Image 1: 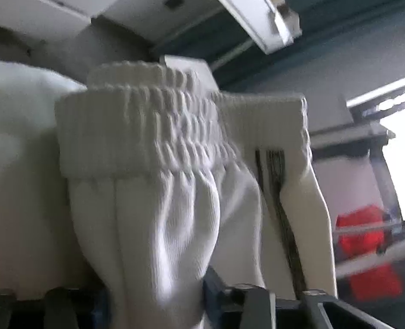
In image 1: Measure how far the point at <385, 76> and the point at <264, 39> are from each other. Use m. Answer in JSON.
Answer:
{"value_m": 0.66}
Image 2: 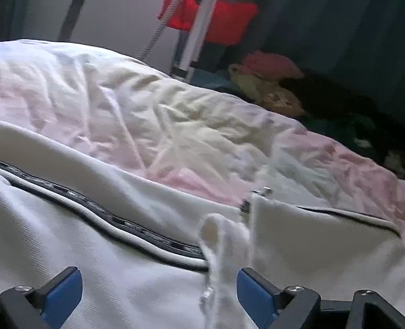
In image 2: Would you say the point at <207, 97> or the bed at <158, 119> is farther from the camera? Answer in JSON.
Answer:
{"value": "point at <207, 97>"}
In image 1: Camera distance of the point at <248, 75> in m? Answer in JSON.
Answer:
{"value_m": 1.60}
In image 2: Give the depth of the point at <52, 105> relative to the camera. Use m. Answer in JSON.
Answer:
{"value_m": 0.35}
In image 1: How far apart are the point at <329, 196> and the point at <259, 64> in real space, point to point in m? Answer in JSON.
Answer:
{"value_m": 0.74}
